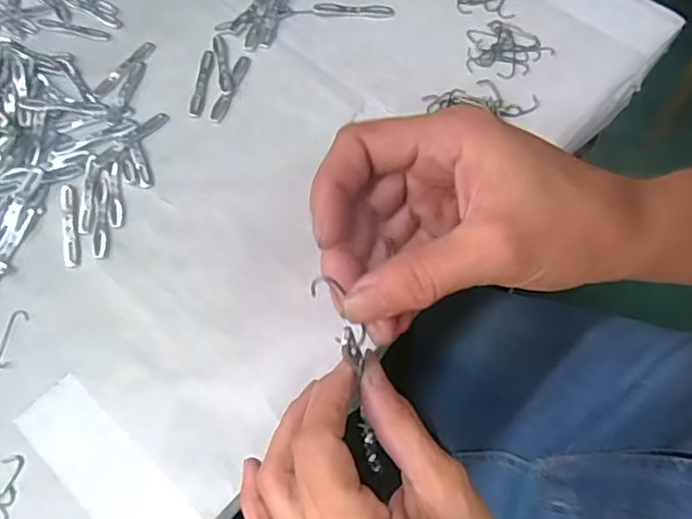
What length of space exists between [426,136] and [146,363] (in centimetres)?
27.8

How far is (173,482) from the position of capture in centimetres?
36.4

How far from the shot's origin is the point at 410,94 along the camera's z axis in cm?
47.7

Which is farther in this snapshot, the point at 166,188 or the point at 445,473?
the point at 166,188

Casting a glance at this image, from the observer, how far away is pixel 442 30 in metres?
0.509

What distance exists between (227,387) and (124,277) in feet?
0.376

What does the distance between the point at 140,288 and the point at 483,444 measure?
0.286 m

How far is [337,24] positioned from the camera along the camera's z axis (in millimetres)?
514

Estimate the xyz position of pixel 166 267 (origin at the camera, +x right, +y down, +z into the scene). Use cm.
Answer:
(-13.0, 0.6, 42.9)

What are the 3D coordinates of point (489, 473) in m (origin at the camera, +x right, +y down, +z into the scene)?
(0.105, 0.158, 0.435)

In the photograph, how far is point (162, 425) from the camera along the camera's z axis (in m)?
0.379

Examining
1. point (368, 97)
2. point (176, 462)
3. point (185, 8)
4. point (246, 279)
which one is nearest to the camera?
point (176, 462)

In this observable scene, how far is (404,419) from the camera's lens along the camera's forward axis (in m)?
0.232

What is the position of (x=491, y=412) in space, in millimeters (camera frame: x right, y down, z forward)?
(118, 124, 479)

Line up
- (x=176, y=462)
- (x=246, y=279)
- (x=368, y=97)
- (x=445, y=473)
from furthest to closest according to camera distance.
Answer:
(x=368, y=97)
(x=246, y=279)
(x=176, y=462)
(x=445, y=473)

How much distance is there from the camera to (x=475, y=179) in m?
0.200

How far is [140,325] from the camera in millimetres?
410

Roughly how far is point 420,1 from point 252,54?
0.511 ft

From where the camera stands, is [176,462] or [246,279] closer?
[176,462]

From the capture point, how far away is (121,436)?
0.377 m

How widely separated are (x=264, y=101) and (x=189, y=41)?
9.9cm

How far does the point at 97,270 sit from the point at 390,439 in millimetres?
285

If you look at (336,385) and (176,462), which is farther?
(176,462)
